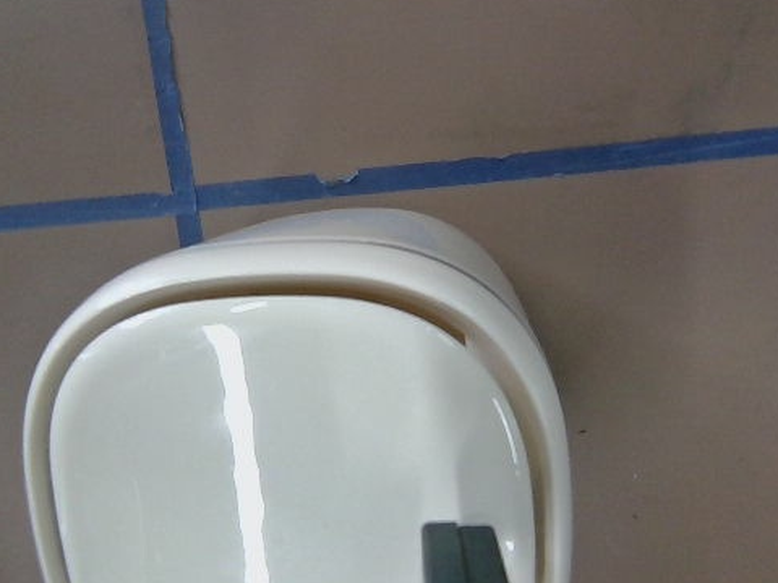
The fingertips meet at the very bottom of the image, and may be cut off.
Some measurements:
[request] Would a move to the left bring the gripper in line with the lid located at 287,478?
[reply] yes
